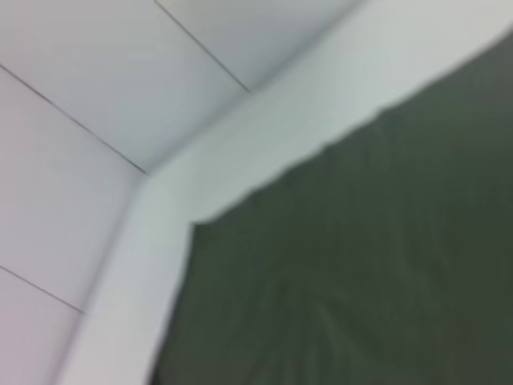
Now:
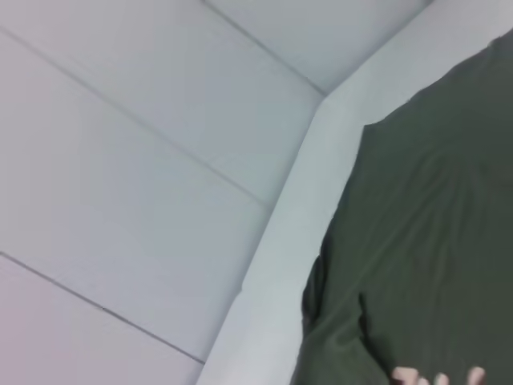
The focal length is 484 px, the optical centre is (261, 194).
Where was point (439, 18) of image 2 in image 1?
[268, 109]
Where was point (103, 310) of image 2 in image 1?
out of view
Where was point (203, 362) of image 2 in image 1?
out of view
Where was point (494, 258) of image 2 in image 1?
out of view
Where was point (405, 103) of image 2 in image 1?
[237, 199]
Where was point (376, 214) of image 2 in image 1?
[209, 344]
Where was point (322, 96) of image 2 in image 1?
[143, 174]
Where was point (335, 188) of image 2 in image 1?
[158, 297]
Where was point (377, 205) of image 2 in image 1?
[210, 331]
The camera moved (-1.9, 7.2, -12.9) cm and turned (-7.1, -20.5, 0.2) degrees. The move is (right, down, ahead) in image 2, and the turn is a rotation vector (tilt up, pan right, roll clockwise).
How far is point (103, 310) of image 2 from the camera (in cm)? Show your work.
Same point in image 1: out of view, so can't triangulate
Estimated depth ≈ 94.2 cm
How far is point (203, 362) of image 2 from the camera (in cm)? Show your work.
Same point in image 1: out of view, so can't triangulate
Estimated depth ≈ 98.8 cm
